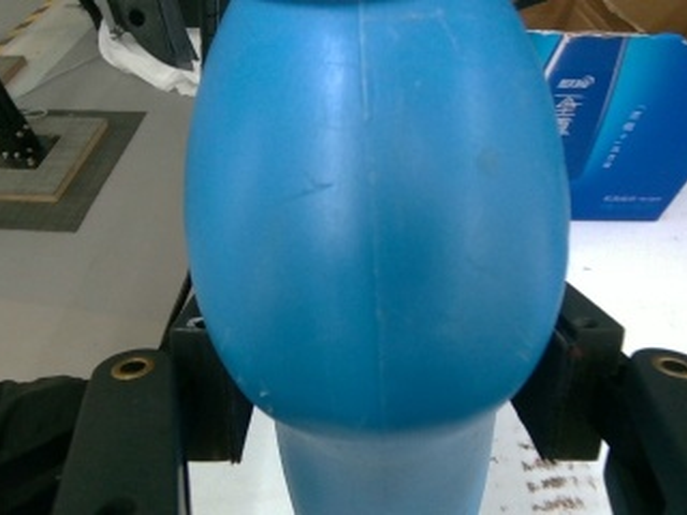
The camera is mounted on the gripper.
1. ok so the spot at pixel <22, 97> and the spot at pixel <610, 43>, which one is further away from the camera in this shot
The spot at pixel <22, 97>.
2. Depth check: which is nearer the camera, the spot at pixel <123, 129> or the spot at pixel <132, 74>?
The spot at pixel <123, 129>.
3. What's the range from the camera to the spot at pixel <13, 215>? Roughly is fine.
About 136 centimetres.
